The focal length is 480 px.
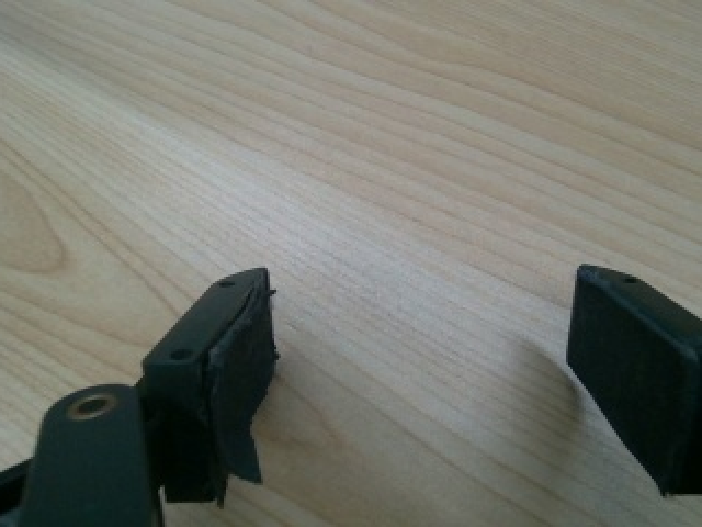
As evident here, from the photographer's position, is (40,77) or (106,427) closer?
(106,427)

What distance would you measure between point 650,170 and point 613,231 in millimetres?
29

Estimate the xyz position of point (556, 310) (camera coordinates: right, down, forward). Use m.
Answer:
(0.054, 0.012, 0.121)

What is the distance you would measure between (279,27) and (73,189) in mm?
89

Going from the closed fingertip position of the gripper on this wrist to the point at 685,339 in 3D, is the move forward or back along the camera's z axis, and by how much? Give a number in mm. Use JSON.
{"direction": "back", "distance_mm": 48}

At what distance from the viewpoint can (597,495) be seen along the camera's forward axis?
102mm

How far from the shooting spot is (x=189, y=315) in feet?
0.252

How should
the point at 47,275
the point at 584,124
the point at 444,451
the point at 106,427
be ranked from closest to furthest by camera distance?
the point at 106,427 → the point at 444,451 → the point at 47,275 → the point at 584,124

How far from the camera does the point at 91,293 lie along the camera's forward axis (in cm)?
12.5

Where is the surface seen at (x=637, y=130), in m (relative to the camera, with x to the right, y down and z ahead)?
(0.093, -0.043, 0.147)

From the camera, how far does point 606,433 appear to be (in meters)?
0.108

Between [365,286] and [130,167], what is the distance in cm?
7.8

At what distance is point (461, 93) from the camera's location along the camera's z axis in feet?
0.510

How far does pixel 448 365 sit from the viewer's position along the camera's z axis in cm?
11.5

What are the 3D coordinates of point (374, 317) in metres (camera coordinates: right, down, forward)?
(0.006, 0.014, 0.121)

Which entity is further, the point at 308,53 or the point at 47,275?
the point at 308,53

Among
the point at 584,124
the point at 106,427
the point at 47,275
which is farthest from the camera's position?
the point at 584,124

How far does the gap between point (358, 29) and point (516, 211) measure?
9.2 cm

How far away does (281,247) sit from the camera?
0.427ft

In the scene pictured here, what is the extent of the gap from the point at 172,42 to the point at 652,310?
16.8cm

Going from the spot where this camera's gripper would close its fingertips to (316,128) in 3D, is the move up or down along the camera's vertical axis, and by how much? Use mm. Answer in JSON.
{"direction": "up", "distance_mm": 48}

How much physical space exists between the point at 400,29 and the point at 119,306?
13.2 cm

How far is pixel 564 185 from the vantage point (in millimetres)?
136

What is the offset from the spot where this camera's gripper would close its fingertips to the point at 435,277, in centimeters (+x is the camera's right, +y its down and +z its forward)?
(0.6, -0.3, 1.4)

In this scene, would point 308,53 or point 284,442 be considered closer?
point 284,442

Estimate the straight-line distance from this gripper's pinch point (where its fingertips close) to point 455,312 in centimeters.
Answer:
1.5

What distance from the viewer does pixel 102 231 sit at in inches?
5.23
